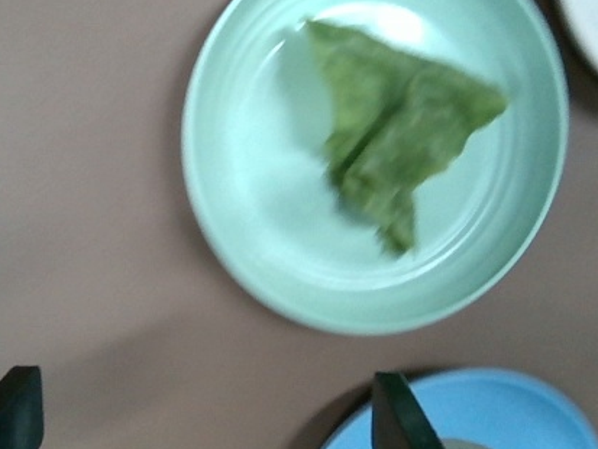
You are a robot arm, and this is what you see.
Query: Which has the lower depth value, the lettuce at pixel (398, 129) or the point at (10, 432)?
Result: That would be the point at (10, 432).
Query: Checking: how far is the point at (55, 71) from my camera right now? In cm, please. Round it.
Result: Around 25 centimeters.
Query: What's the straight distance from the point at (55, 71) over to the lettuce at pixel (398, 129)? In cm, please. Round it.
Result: That's roughly 17 centimeters.
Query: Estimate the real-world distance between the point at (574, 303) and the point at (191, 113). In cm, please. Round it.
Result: Roughly 25 centimeters in a straight line.
